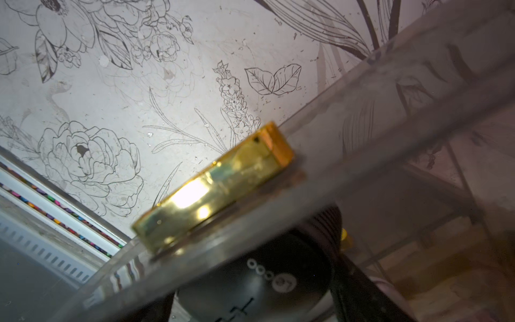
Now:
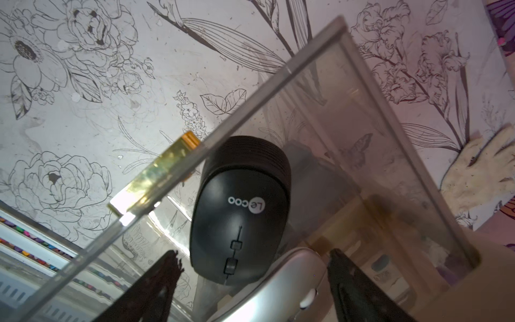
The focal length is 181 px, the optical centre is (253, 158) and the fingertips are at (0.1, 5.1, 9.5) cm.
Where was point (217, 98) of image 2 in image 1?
[265, 74]
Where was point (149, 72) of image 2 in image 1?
[187, 35]
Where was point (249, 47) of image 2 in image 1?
[314, 9]
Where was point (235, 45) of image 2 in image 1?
[296, 4]
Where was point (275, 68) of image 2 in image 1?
[343, 39]
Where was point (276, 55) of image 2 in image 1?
[348, 21]
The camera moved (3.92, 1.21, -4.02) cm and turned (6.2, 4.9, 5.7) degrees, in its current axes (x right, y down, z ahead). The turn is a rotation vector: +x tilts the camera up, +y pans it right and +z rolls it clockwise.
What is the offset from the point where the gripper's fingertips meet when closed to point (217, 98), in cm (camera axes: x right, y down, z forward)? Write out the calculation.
In image 1: (265, 74)
Lens distortion: small
Corrected for the turn = (265, 74) rotated by (-6.2, -4.9, -5.7) degrees = (242, 97)
Parallax in x = 242 - 217 = 25 px
Pixels from centre = 242 - 253 = -11 px
Depth = (focal length * move right - pixels from centre * move ahead) / parallax = (181 * 3.92 - (-11) * (-4.02)) / 25 = (709.52 - 44.22) / 25 = 665.3 / 25 = 26.6 cm
Right of the camera ~ -5.2 cm
Down from the camera ~ -8.2 cm
From the fingertips = (right, down, depth) - fingertips = (-5.2, -8.2, 26.6) - (0.1, 5.1, 9.5) = (-5.3, -13.3, 17.1) cm
Between the fingers? no
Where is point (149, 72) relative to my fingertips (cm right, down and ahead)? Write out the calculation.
In image 1: (187, 35)
Lens distortion: small, but non-square pixels can throw off triangulation
Depth by eye ~ 24.5 cm
Right of the camera ~ -14.1 cm
Down from the camera ~ -10.7 cm
From the fingertips = (right, down, depth) - fingertips = (-14.1, -10.7, 24.5) - (0.1, 5.1, 9.5) = (-14.2, -15.8, 15.0) cm
Between the fingers? no
